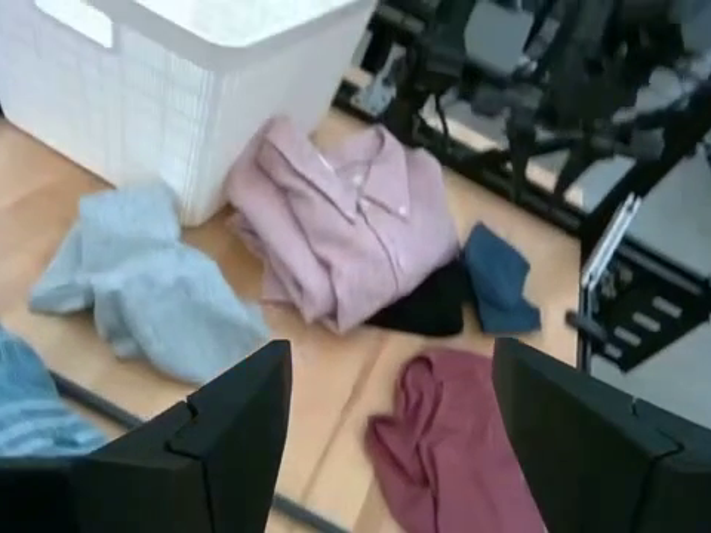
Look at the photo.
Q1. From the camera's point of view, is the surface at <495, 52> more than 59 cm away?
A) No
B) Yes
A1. B

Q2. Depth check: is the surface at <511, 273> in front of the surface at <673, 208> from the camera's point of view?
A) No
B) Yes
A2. B

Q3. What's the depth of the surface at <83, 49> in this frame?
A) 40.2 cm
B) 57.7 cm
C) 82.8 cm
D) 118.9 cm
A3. A

